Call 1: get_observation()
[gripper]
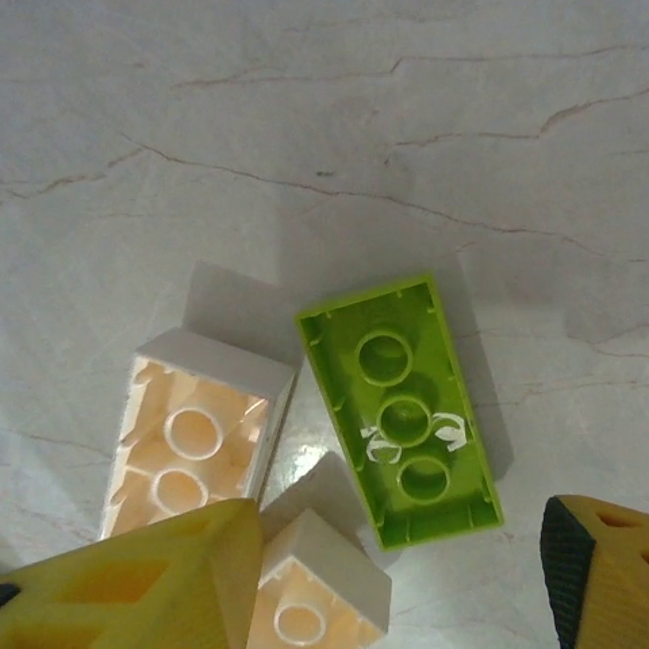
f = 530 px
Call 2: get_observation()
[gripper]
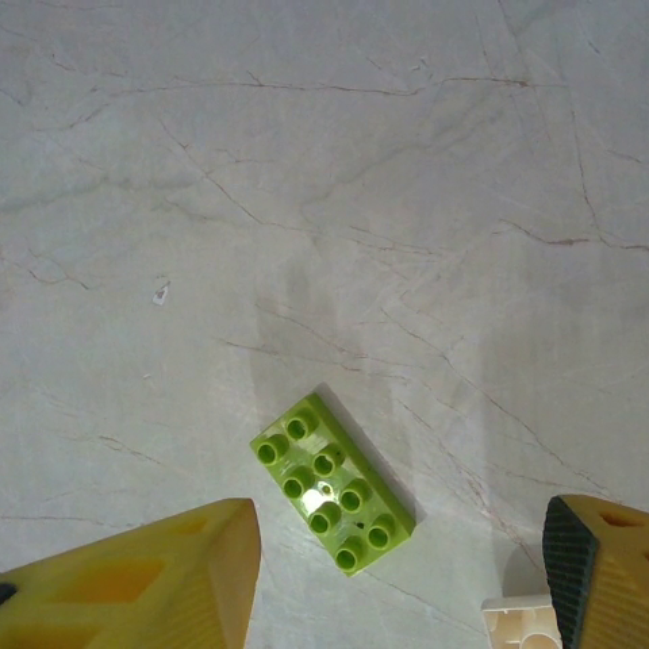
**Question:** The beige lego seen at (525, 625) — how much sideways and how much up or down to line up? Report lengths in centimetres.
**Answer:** right: 4.1 cm; down: 8.9 cm

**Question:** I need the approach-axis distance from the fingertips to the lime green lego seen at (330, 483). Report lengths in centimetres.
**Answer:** about 8.2 cm

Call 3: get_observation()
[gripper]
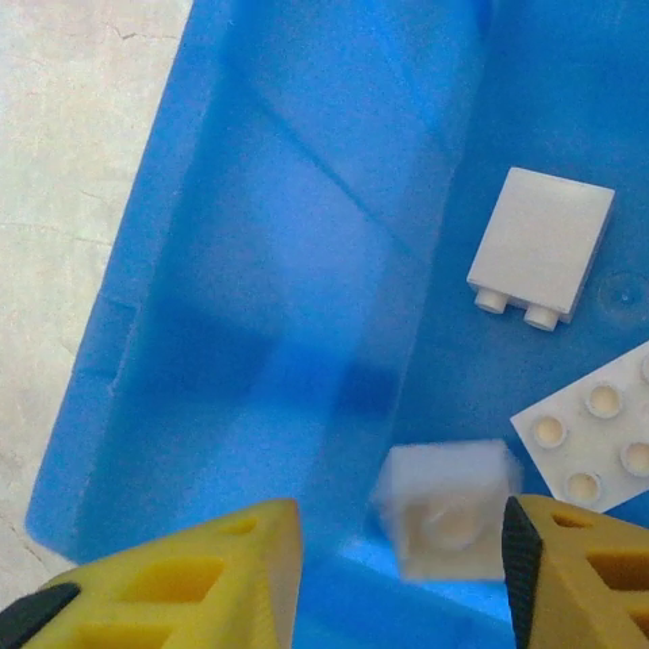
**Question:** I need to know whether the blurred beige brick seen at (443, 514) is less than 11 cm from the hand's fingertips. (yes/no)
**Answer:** yes

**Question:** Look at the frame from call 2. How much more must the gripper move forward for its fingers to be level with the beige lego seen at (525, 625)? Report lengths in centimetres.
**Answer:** about 4.2 cm

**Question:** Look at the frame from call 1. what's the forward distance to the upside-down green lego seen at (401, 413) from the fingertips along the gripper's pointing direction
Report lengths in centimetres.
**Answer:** about 3.6 cm

